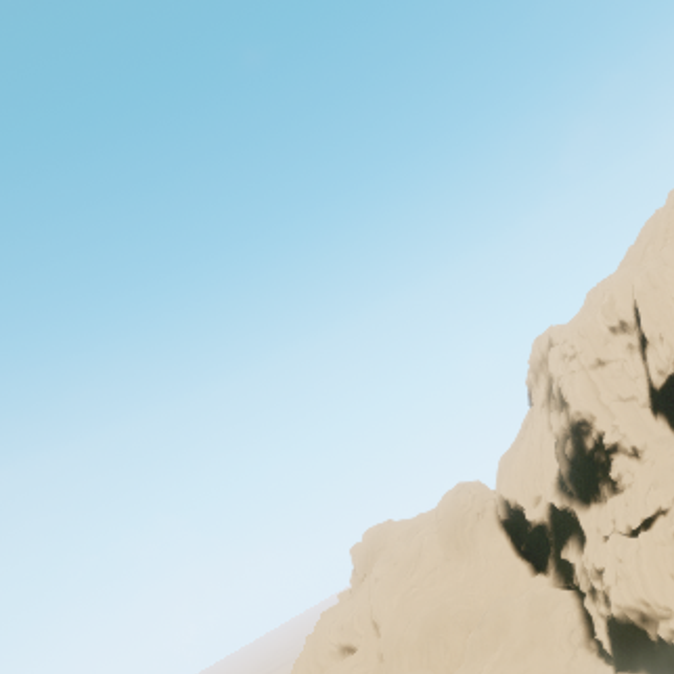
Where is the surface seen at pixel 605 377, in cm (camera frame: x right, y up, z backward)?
(2634, -393, -6184)

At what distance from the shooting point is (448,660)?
78220mm

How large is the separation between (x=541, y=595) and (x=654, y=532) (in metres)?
22.3

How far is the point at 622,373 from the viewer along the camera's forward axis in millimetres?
61874

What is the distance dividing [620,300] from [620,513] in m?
20.3

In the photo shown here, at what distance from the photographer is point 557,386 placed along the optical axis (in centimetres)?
6793

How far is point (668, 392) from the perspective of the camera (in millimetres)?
60588

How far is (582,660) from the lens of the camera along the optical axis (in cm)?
6761

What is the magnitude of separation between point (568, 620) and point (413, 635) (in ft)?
63.6

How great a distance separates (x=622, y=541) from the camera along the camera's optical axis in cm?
6035

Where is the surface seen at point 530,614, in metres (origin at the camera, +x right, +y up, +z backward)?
(22.31, -31.10, -74.30)

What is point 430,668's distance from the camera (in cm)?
7776

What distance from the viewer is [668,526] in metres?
58.3

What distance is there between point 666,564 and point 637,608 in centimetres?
498

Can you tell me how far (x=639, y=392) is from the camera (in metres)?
61.4

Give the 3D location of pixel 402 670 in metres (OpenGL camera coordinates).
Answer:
(8.46, -38.89, -79.76)
